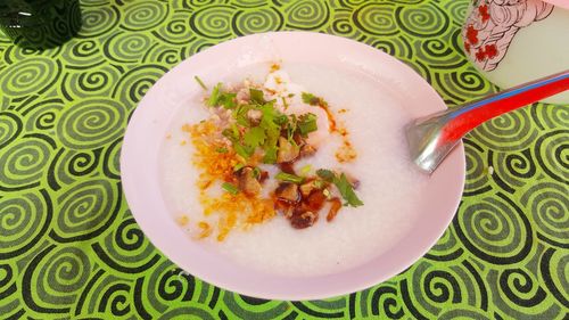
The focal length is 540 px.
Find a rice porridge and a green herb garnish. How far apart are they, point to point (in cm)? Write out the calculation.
Rice porridge: pixel (368, 166), depth ≈ 31.2 cm
Green herb garnish: pixel (340, 186), depth ≈ 29.4 cm
Difference across the image ≈ 2.0 cm
Depth difference = 31.2 - 29.4 = 1.8 cm
Straight-line distance = sqrt(difference across the image^2 + depth difference^2) = sqrt(2.0^2 + 1.8^2) = 2.7 cm
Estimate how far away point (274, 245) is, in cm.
27.8
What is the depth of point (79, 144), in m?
0.348
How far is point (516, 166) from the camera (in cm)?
33.3
